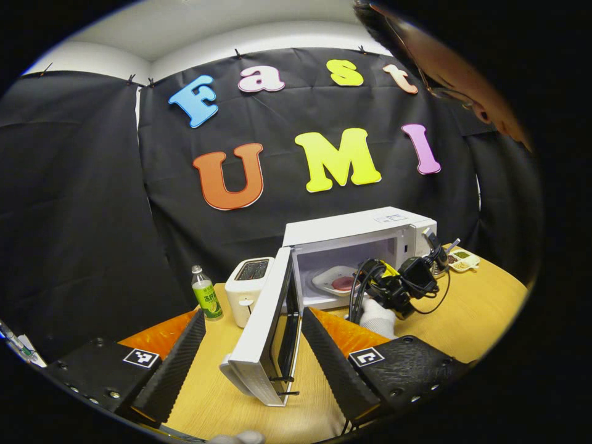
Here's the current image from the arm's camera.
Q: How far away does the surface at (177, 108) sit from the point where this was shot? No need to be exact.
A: Approximately 68 cm
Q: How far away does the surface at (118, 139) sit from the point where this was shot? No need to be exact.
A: Approximately 51 cm
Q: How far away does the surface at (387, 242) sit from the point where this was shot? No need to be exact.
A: Approximately 52 cm
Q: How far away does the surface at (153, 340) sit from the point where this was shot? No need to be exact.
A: Approximately 7 cm
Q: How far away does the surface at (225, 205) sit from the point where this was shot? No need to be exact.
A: Approximately 77 cm
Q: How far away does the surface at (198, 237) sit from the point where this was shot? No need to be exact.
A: Approximately 75 cm
